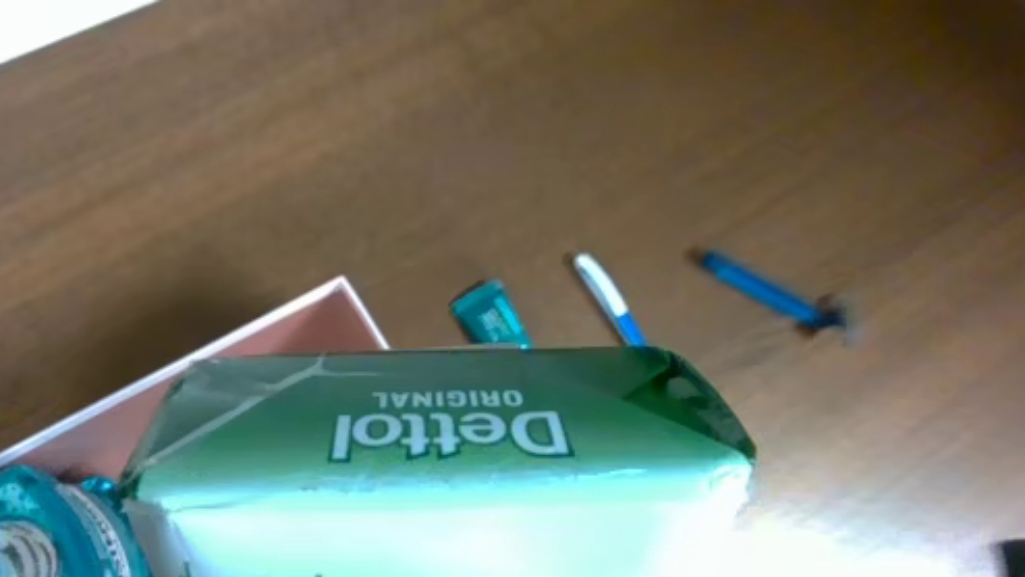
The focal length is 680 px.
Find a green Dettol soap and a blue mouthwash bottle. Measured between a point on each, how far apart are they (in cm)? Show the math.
Green Dettol soap: at (432, 519), depth: about 5.8 cm
Blue mouthwash bottle: at (36, 567), depth: about 22.2 cm
Offset across the image: about 14.6 cm
Depth offset = 22.2 - 5.8 = 16.4 cm
Total distance = sqrt(offset across the image^2 + depth offset^2) = sqrt(14.6^2 + 16.4^2) = 22.0 cm
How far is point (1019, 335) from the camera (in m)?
0.51
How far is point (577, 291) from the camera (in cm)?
45.5
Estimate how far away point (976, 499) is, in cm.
47.4
